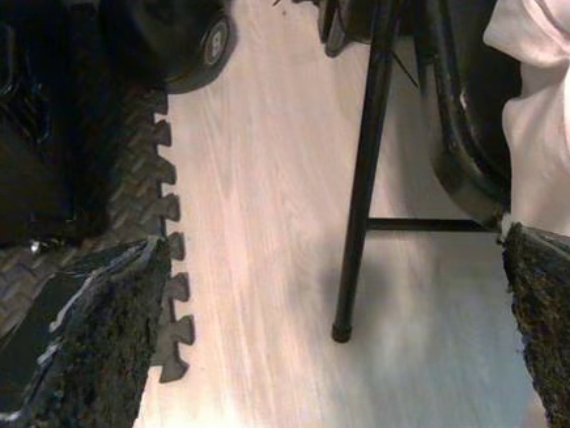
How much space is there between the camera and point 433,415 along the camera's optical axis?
67.0cm

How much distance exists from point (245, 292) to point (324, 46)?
1.491 feet

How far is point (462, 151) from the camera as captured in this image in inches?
14.00

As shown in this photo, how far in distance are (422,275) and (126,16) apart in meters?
0.552

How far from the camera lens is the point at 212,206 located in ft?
2.573

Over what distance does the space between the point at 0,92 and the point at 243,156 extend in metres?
0.368

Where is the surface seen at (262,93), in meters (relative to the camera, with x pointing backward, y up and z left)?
(-0.873, 0.198, 0.037)

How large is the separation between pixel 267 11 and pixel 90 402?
0.962 metres

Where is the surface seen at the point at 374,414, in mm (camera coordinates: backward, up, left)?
(-671, -250, -113)

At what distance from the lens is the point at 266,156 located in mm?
822

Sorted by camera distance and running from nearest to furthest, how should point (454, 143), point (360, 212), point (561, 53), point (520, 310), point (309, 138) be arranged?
point (520, 310) < point (561, 53) < point (454, 143) < point (360, 212) < point (309, 138)

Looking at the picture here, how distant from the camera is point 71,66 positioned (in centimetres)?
85.6

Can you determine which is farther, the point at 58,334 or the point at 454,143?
the point at 454,143

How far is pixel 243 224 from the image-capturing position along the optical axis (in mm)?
771

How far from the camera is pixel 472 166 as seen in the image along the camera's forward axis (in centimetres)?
35.2

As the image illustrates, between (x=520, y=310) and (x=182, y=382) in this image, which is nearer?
(x=520, y=310)

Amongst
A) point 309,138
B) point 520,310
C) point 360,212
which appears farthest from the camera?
point 309,138

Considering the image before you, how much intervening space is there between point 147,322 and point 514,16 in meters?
0.247

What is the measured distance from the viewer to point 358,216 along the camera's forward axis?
0.631 meters

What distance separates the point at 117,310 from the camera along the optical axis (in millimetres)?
79

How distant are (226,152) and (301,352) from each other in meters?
0.323

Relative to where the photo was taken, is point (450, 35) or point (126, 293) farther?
point (450, 35)

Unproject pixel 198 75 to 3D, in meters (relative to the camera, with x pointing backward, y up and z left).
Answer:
(-0.848, 0.222, 0.139)
